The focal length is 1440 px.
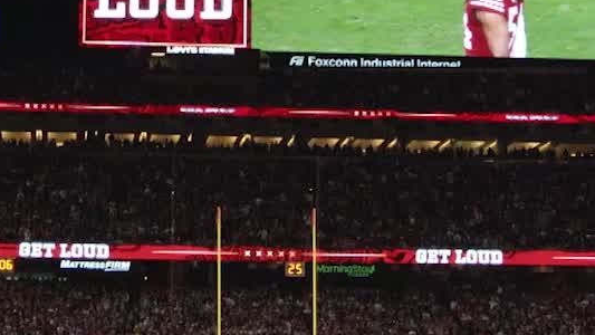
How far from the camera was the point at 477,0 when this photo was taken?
47.5 m

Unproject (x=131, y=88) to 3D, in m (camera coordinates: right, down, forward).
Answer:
(-6.13, -2.89, 52.96)

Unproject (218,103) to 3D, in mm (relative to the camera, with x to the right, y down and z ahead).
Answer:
(-2918, -2362, 53122)

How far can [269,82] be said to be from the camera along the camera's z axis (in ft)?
177

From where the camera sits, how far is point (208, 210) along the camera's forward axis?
52637 millimetres

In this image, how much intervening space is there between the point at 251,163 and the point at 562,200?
11.6 m

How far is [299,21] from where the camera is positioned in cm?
4677

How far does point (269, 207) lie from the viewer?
174 ft

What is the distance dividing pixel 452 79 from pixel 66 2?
15.8 metres

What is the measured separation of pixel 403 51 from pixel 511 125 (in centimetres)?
887

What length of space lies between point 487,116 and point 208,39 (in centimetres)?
1199

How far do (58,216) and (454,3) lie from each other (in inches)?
631

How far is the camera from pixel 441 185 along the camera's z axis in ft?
180

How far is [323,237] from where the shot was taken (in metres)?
52.4

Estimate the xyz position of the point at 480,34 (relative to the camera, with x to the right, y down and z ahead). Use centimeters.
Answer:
(595, -435, 4729)

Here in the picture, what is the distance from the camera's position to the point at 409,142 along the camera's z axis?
55.0 meters

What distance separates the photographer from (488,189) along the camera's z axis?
180 ft

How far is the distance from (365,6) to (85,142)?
1265 centimetres
